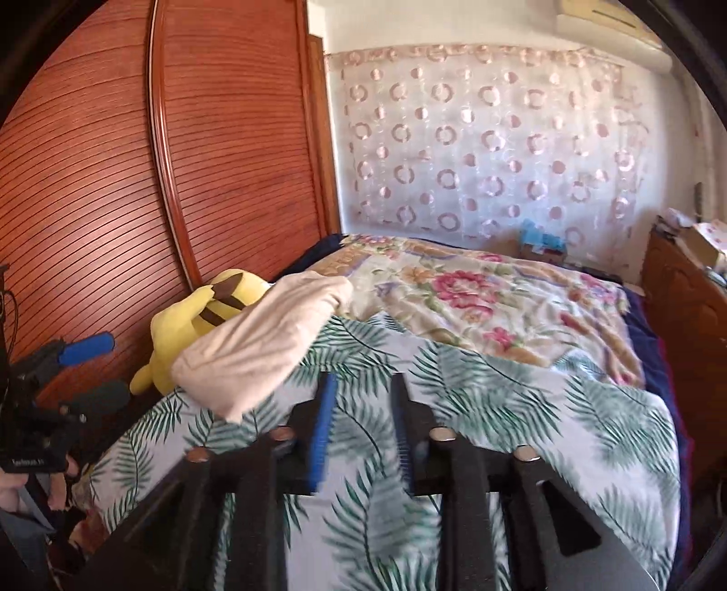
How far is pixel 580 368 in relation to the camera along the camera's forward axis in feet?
1.811

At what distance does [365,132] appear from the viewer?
1.665 metres

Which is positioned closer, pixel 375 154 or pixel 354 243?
pixel 354 243

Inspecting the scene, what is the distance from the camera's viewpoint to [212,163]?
747mm

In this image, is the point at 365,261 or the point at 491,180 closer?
the point at 365,261

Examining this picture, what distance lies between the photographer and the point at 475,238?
1717mm

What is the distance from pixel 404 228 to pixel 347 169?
615 millimetres

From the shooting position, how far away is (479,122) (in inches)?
51.22

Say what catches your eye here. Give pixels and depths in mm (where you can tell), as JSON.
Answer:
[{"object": "sheet", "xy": [522, 409]}, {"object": "toy", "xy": [205, 314]}, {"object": "floral quilt", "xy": [490, 300], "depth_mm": 855}]

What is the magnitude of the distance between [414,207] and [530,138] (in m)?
0.934

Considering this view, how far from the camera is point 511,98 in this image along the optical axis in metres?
1.109

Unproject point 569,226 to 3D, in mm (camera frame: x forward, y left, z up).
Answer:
(1334, -1296, 530)

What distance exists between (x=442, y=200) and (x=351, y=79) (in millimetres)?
1105

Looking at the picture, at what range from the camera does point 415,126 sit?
149.4 centimetres

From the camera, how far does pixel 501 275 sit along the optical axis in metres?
0.963

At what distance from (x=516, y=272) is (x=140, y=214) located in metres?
1.303

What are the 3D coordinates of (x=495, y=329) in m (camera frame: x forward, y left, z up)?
(0.732, -0.385, -0.050)

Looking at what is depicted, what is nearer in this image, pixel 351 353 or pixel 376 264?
pixel 351 353
